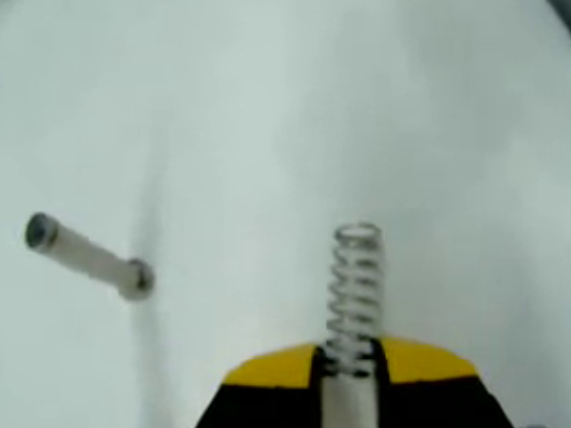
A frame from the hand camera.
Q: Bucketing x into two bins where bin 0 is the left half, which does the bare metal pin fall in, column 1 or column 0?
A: Column 0
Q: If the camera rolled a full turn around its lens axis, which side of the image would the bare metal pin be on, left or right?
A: Left
